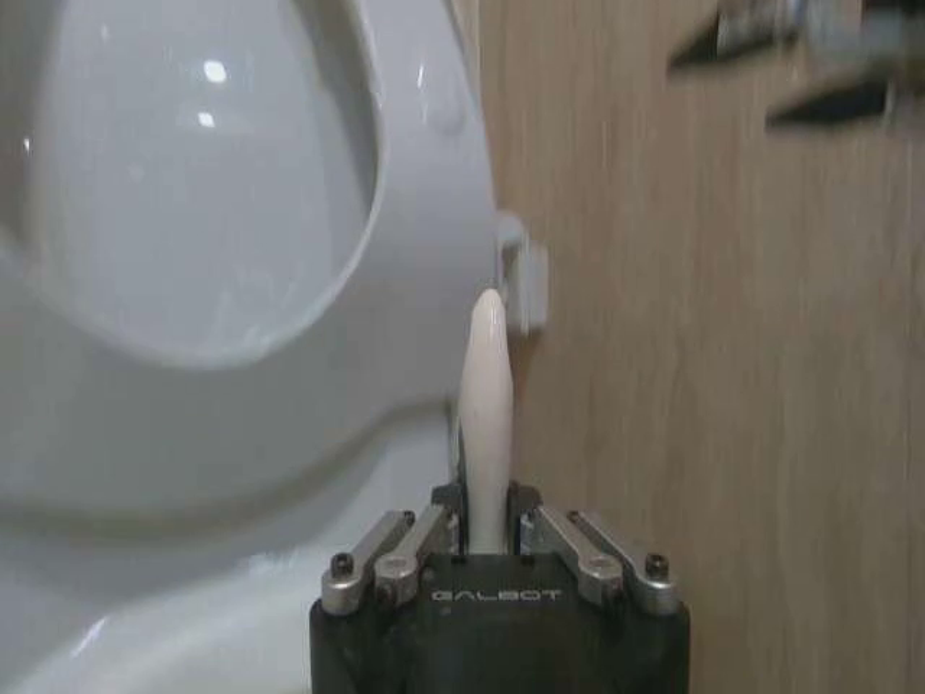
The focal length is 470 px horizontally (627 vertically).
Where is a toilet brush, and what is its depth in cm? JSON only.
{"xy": [484, 412], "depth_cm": 18.7}
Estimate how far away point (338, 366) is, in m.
0.26
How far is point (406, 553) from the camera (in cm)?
13.3
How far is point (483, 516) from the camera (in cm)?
18.1
